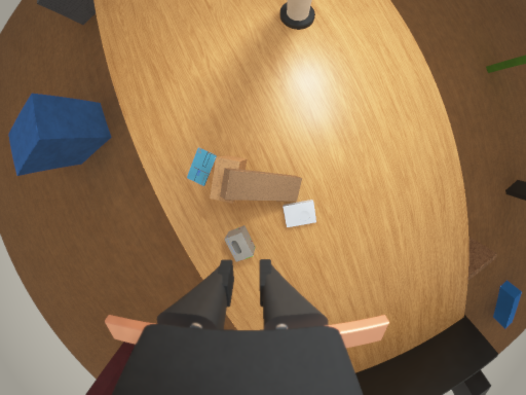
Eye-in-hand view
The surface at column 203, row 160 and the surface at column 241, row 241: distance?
Roughly 220 millimeters.

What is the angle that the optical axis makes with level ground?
Roughly 77 deg.

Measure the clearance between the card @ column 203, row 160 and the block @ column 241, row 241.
Roughly 135 millimeters.

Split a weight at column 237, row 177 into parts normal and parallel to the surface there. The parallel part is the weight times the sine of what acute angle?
Roughly 40 deg.

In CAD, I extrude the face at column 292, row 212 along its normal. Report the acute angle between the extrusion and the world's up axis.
Roughly 0 deg.

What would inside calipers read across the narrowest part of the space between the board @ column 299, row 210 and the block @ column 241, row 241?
Roughly 100 millimeters.

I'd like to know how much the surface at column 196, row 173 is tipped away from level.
Roughly 0 deg.

